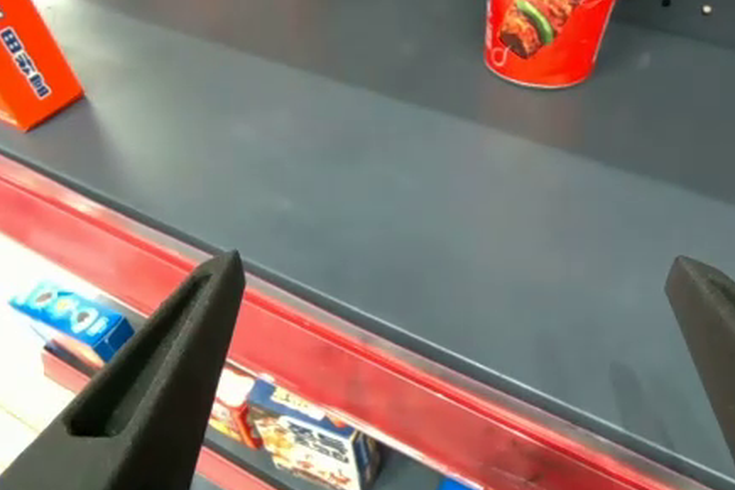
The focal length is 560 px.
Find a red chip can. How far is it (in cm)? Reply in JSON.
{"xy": [548, 19], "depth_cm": 31.1}
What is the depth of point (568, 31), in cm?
31.4
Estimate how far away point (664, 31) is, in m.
0.375
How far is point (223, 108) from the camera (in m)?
0.318
